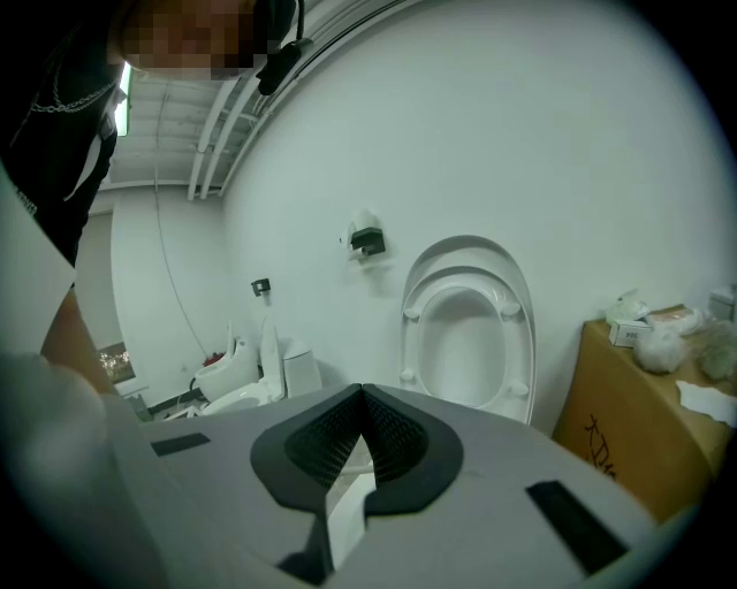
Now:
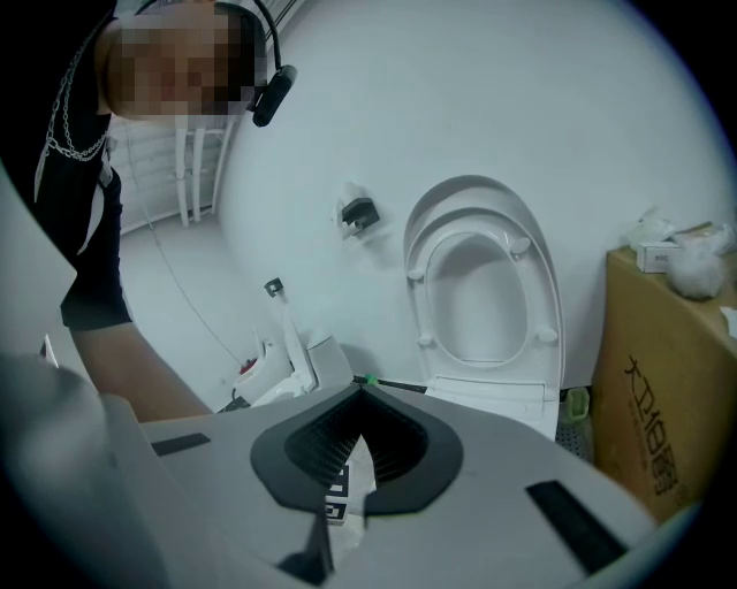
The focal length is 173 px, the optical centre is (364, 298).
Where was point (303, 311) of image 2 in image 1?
[285, 318]
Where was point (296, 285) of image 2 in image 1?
[285, 292]
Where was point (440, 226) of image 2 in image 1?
[444, 275]
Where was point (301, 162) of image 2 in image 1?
[324, 177]
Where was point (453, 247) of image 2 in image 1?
[450, 296]
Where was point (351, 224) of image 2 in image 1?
[358, 249]
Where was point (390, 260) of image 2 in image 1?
[386, 291]
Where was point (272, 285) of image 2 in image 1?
[259, 284]
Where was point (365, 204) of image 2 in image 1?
[376, 234]
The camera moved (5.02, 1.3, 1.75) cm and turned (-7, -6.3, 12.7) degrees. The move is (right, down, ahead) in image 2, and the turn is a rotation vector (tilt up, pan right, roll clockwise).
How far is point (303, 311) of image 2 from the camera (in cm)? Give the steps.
In image 1: (285, 318)
Lens distortion: small
With the camera's turn undone = (285, 318) rotated by (7, 6.3, -12.7) degrees = (311, 310)
Shift in x = 311 − 303 = 8 px, too small to triangulate
Depth ≈ 140.8 cm
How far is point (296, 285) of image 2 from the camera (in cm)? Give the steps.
In image 1: (285, 292)
Lens distortion: small
With the camera's turn undone = (285, 292) rotated by (7, 6.3, -12.7) degrees = (305, 286)
Shift in x = 305 − 296 = 9 px, too small to triangulate
Depth ≈ 130.9 cm
